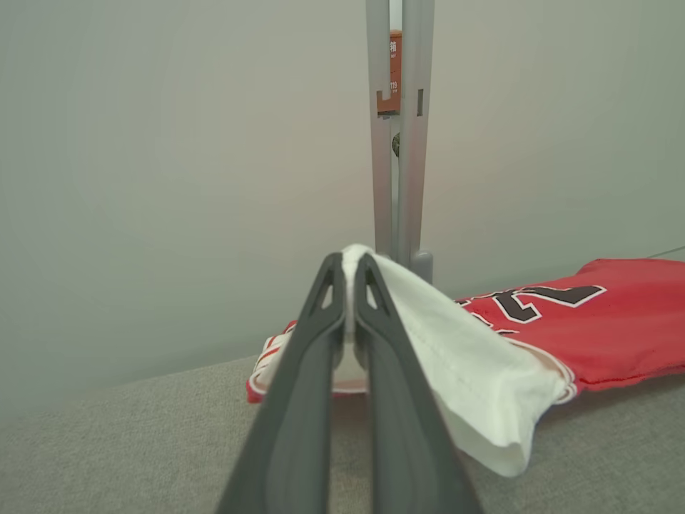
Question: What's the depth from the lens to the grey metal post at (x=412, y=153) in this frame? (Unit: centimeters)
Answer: Its depth is about 51.0 cm.

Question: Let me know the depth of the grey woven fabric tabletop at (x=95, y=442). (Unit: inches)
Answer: I'd estimate 8.8 in.

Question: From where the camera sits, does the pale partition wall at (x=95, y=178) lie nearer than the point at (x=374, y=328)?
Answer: no

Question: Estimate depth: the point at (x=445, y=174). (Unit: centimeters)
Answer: Around 53.5 cm.

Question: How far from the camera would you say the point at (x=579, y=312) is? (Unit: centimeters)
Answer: Somewhere near 29.0 cm.

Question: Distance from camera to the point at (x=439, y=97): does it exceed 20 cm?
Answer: yes

